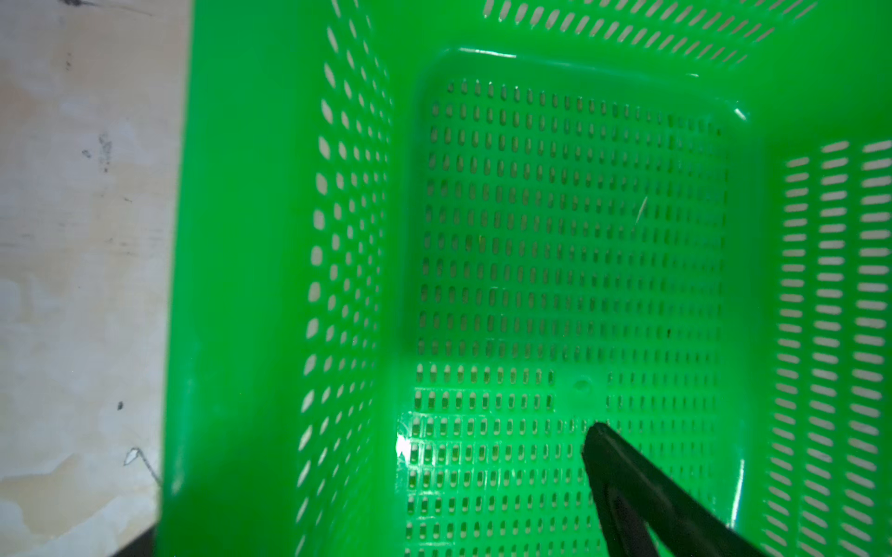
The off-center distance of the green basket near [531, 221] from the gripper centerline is 50 mm right.
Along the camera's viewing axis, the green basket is 153 mm out.
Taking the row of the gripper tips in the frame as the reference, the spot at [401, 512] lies below it.
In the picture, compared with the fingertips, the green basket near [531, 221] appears higher.
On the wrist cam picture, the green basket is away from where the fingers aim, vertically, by 36 mm up.
